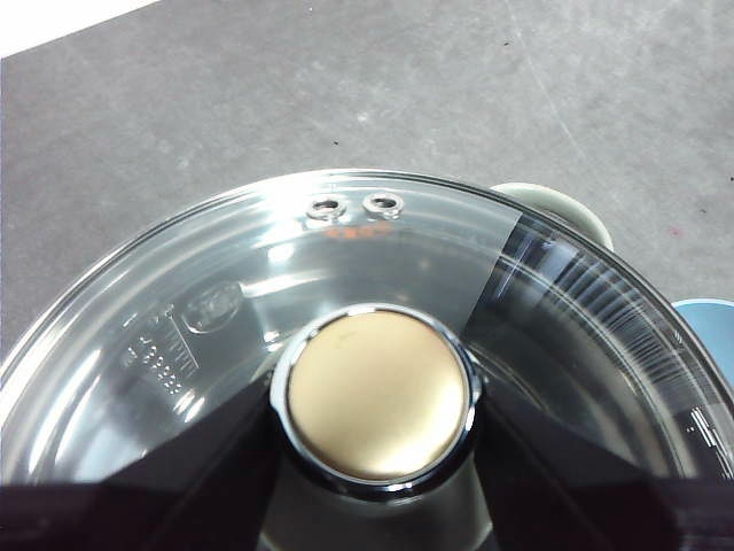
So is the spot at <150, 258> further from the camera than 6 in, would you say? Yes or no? yes
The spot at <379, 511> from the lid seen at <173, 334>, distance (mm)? 124 mm
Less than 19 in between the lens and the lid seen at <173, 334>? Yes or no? yes
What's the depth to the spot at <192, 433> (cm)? 9.4 cm
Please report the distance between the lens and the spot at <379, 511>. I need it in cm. 10.2 cm
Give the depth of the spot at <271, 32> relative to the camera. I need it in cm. 53.2 cm
